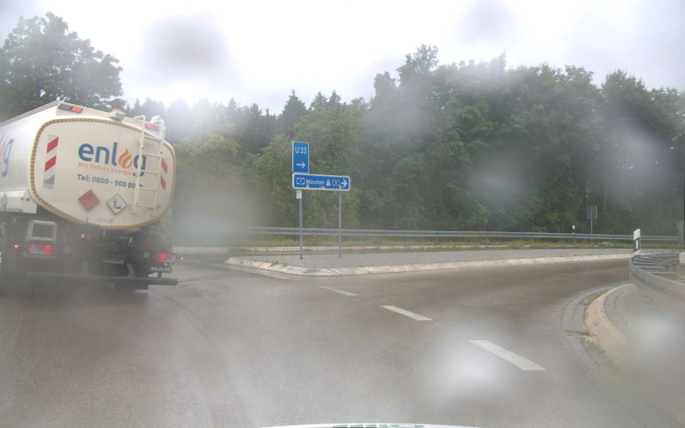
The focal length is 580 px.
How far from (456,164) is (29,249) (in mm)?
33128

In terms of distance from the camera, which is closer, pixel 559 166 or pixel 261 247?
pixel 261 247

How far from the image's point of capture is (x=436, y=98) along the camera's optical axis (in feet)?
134

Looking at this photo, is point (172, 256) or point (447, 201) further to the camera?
point (447, 201)

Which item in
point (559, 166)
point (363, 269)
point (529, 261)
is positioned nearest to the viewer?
point (363, 269)

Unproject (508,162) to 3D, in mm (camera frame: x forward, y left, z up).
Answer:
(39525, -11033, 3112)

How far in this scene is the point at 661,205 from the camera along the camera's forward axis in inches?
1897

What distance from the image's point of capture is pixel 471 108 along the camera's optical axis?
38161 millimetres

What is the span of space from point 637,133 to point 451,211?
48.2 ft

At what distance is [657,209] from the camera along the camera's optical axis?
47317 mm

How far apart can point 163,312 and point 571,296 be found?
8151 millimetres

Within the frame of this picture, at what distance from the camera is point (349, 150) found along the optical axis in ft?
60.1

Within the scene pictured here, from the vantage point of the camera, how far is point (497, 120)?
133ft

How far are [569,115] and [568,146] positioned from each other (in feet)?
7.50

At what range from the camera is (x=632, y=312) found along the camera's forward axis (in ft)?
30.2

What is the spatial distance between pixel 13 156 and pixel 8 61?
131 cm

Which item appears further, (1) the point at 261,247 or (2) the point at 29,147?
(1) the point at 261,247

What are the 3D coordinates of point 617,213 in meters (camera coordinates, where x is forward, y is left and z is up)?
(45.40, -21.26, -0.21)

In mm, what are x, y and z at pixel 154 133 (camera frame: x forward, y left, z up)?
(9799, 3298, 1250)

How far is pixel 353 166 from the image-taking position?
18.3m

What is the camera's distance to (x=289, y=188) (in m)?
17.6

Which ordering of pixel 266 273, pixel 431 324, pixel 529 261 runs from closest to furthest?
pixel 431 324
pixel 266 273
pixel 529 261

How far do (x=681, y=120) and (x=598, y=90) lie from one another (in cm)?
1026
